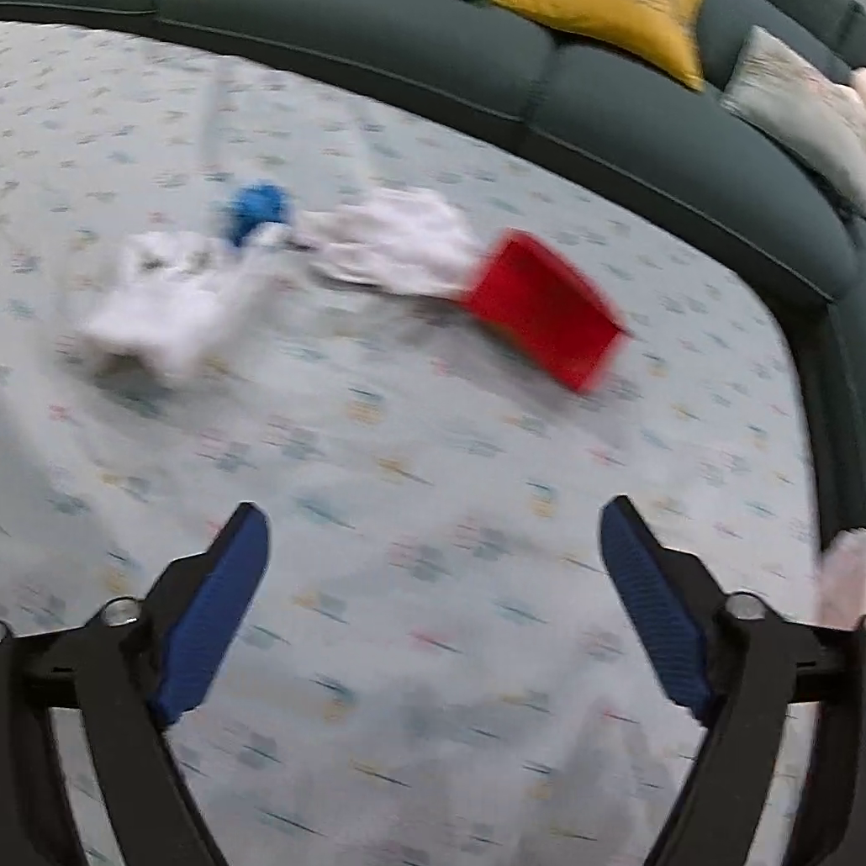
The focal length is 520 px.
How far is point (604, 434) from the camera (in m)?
0.277
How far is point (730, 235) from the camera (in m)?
0.764
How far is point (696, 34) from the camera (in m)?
0.933
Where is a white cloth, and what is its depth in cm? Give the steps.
Position in the image: (403, 240)
Edges: (299, 239), (479, 243)
Size in pixels = √((479 − 299)² + (243 − 239)²) = 180 px
Physical size ≈ 10.7 cm
Depth = focal length × physical size / size in pixels = 520 × 10.7 / 180 = 30.9 cm
